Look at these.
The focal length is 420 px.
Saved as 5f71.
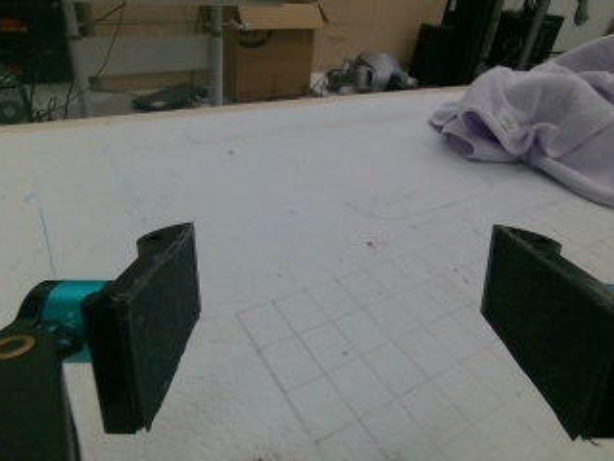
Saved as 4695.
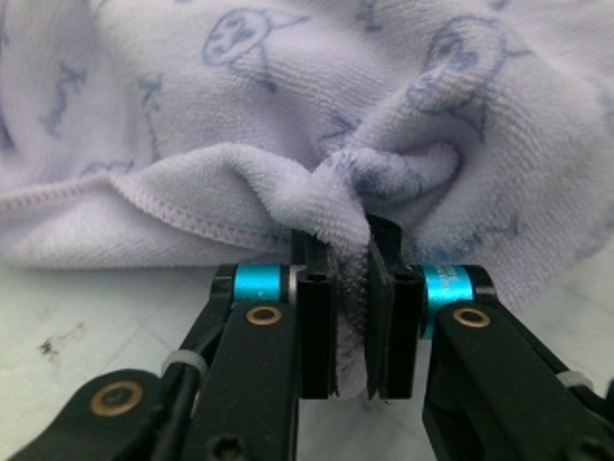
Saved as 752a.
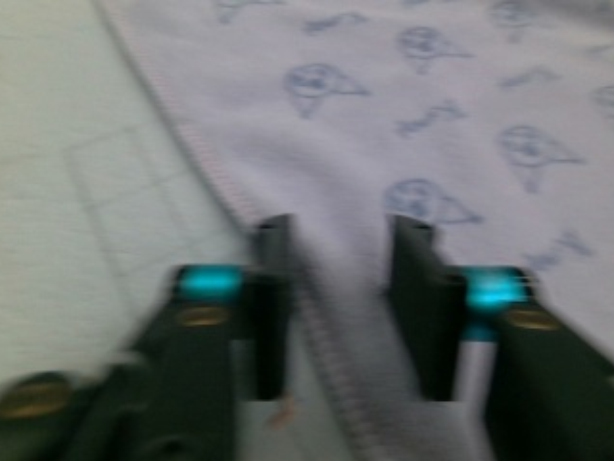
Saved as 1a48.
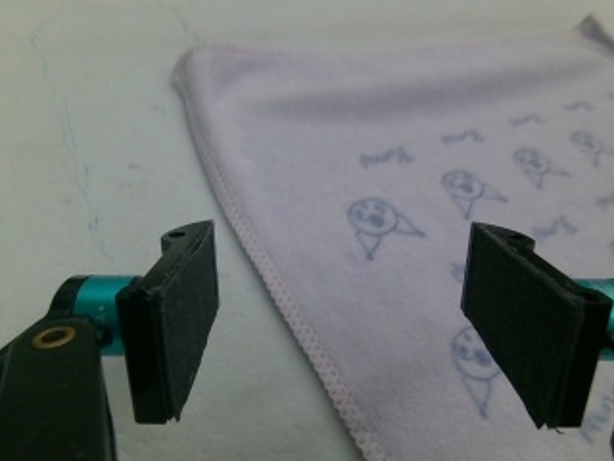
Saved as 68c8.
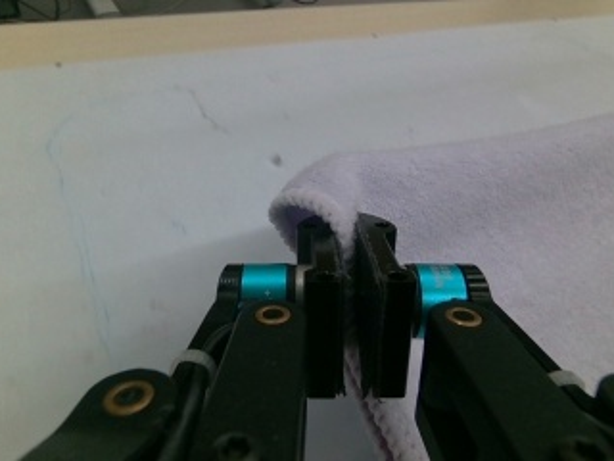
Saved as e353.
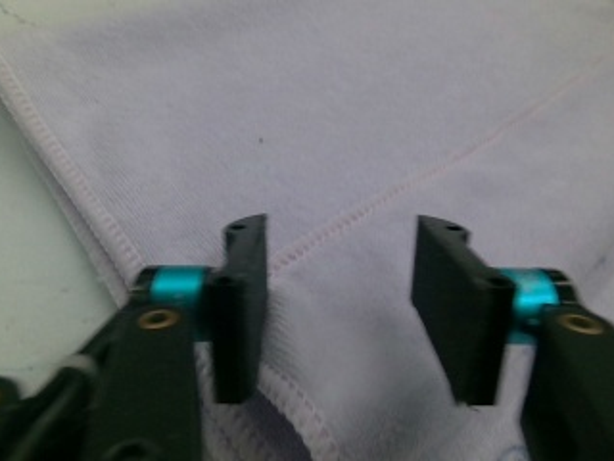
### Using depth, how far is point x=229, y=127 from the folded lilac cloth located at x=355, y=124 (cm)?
5.2 centimetres.

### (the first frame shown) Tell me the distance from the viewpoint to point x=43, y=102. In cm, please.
189.8 centimetres.

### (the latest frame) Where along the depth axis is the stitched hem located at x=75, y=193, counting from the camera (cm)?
10.1 centimetres.

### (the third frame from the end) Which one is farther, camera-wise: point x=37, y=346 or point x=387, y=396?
Point x=387, y=396.

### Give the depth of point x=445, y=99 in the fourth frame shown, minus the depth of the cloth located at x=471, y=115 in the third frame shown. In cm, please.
8.2 centimetres.

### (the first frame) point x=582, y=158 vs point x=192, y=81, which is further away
Point x=192, y=81.

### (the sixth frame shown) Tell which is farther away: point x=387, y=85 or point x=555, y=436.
Point x=387, y=85.

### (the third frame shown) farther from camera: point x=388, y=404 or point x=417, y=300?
Point x=388, y=404.

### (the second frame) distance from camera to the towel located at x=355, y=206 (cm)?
8.7 centimetres.

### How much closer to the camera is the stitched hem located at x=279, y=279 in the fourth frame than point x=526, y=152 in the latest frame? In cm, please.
3.8 centimetres.

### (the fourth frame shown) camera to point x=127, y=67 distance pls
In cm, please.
18.7 centimetres.

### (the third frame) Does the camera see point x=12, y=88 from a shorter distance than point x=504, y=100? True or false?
True.

